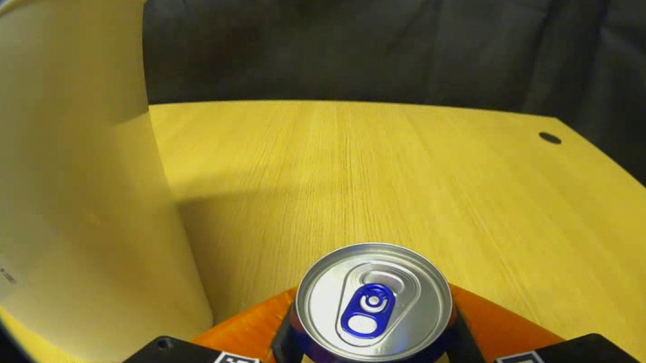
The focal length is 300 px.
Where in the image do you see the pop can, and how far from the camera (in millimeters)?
[375,309], 100 millimeters

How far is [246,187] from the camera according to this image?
33.0 cm

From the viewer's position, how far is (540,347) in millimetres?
63

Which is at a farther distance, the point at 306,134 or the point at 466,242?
the point at 306,134

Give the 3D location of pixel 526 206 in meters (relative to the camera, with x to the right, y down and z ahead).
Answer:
(0.245, 0.038, 0.287)

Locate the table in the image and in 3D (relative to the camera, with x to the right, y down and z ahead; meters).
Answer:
(432, 182), at (0.134, 0.002, 0.335)

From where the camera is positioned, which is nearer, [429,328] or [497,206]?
[429,328]

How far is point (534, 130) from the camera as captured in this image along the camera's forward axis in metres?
0.484

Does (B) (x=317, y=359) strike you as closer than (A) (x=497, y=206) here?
Yes

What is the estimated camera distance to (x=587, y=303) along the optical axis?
159 millimetres

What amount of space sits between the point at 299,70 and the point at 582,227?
0.603 meters

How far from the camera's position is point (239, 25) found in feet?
1.600

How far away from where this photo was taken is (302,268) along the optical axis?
9.21 inches

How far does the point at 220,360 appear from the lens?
0.073 metres

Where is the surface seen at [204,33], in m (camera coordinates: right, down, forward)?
(-0.266, -0.338, 0.490)

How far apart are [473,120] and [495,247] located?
14.55 inches

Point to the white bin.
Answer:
[59, 200]

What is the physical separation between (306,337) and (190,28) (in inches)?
24.94

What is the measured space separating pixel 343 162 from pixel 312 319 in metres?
0.288

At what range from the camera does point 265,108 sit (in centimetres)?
54.1
